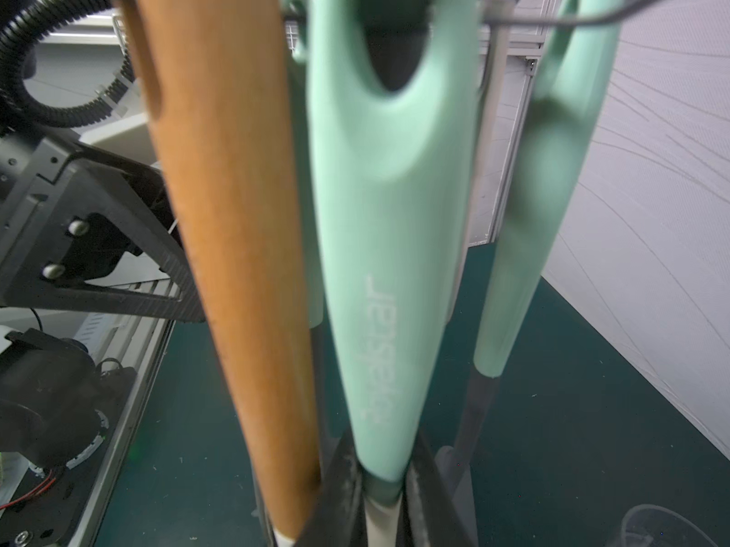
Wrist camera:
- What's the distance to the spot at pixel (166, 530) from the camera position, in inches? Reply in plain English.
- Approximately 13.1 inches.
- Tell me the distance between the spot at pixel (547, 50) and the spot at pixel (723, 100). (in inches) Reply in plain English.
- Around 19.5 inches, point to point.
- Looking at this photo, what's the depth of the spot at pixel (723, 100), in inches? Reply in plain English.
- Its depth is about 13.2 inches.
- Depth check: which is nearer the camera, the spot at pixel (247, 499) or the spot at pixel (547, 50)? Reply in plain English.
- I'd say the spot at pixel (547, 50).
- I want the one farther from the camera, the spot at pixel (198, 481) or the spot at pixel (336, 474). Reply in plain English.
- It would be the spot at pixel (198, 481).
- Work out how far the spot at pixel (722, 187) is from the camera's viewpoint. (in inches) Reply in plain English.
- Roughly 13.6 inches.
- Can you estimate how far the spot at pixel (198, 481) is from the spot at pixel (247, 499), in inches? Reply in plain English.
- They're about 2.5 inches apart.
